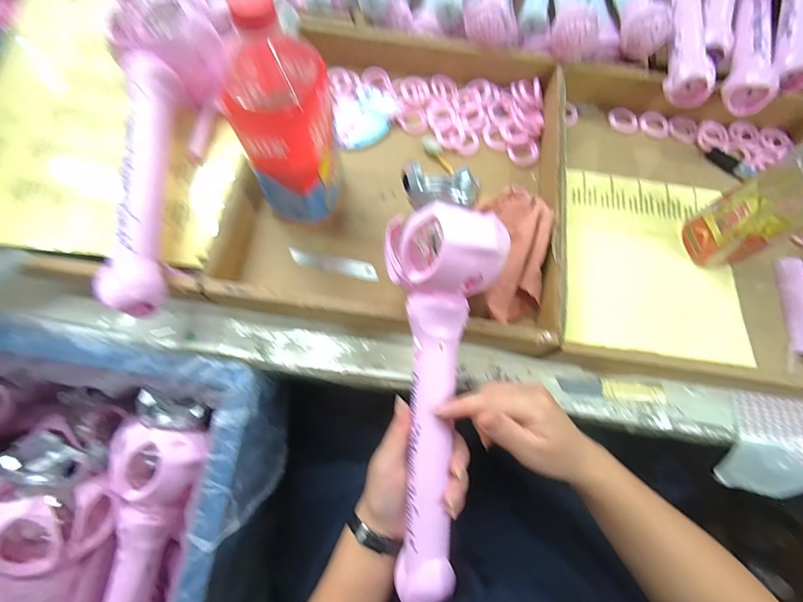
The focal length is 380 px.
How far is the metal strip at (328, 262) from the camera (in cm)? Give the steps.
Opposite edges: (289, 253), (377, 273)
Actual size ≈ 10.0 cm
Size in pixels = √((377 − 289)² + (273 − 253)²) = 90 px
Distance from the camera = focal length × actual size / size in pixels = 380 × 10.0 / 90 = 42.2 cm
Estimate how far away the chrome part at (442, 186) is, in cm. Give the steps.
Opposite edges: (403, 186), (478, 183)
Actual size ≈ 6.3 cm
Size in pixels = √((478 − 403)² + (186 − 183)²) = 75 px
Distance from the camera = focal length × actual size / size in pixels = 380 × 6.3 / 75 = 31.9 cm
